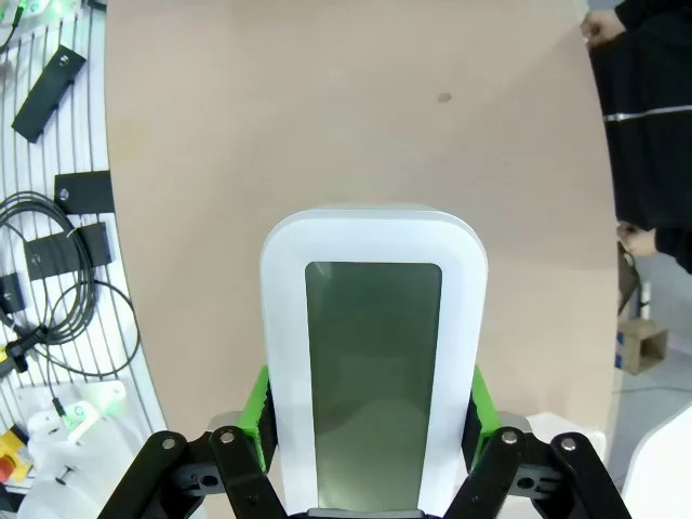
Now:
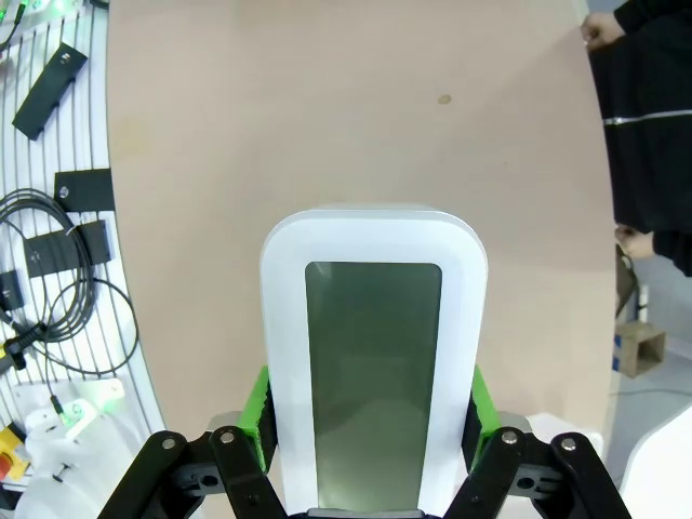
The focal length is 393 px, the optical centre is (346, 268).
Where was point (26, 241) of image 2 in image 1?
[27, 244]
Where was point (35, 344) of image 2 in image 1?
[36, 346]
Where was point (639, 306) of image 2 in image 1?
[641, 303]
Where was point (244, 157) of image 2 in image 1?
[244, 158]
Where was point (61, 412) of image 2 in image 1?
[63, 414]
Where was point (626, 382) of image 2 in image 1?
[629, 379]
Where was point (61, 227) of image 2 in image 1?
[61, 230]
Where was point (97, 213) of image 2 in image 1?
[98, 215]
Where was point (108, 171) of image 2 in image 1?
[108, 172]
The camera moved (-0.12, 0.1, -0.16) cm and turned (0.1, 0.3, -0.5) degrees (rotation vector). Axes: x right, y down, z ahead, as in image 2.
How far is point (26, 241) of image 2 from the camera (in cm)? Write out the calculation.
Same point in image 1: (27, 244)
Lens distortion: too large to triangulate
Depth by eye ≈ 45.1 cm
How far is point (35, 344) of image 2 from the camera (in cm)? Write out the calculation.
Same point in image 1: (36, 346)
Lens distortion: too large to triangulate
Depth by eye ≈ 47.3 cm
